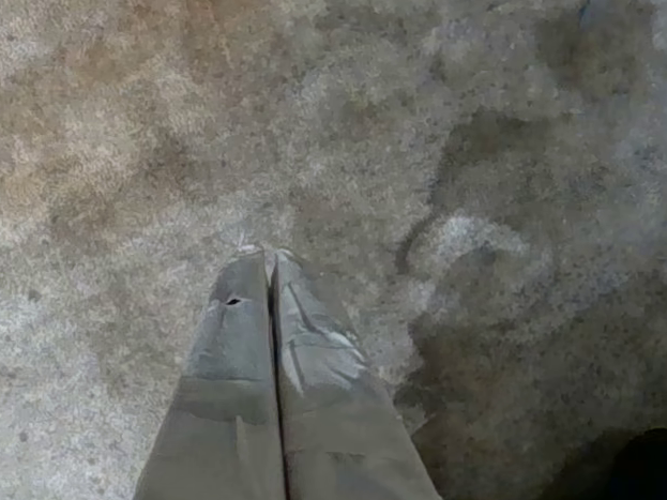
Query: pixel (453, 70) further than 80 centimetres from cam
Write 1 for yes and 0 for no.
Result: 0
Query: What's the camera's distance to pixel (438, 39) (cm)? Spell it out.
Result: forty-eight centimetres
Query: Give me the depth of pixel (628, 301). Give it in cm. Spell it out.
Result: fifty-three centimetres
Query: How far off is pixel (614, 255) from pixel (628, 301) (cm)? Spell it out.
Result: four centimetres
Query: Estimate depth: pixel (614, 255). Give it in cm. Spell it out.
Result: fifty-two centimetres
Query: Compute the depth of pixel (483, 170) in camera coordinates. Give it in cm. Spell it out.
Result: fifty centimetres
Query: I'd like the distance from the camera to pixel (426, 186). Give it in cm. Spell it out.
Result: forty-nine centimetres
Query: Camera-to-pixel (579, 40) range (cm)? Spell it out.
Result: forty-nine centimetres
